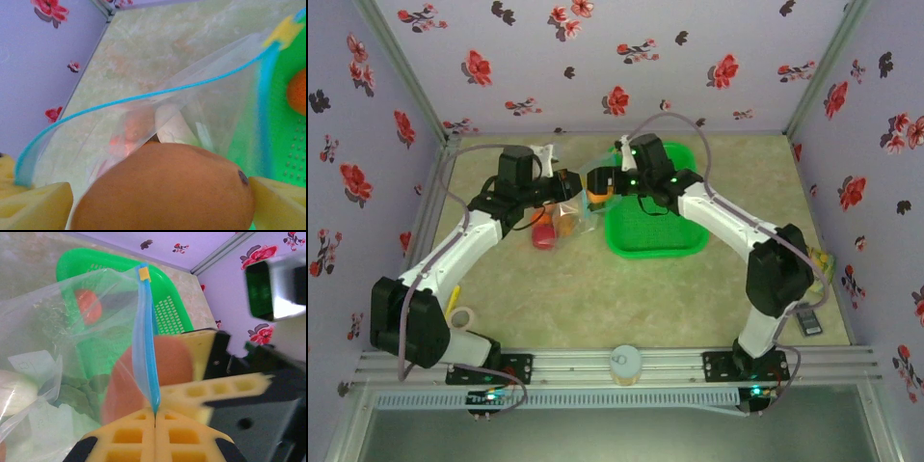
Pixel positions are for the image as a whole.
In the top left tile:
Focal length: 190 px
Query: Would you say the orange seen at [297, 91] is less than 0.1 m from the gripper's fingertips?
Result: Nope.
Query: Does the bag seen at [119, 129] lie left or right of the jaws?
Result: Left, that's it.
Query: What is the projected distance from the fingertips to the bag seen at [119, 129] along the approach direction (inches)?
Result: Looks like 11.2 in.
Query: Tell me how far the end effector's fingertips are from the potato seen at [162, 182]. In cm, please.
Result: 1.4 cm in a straight line.
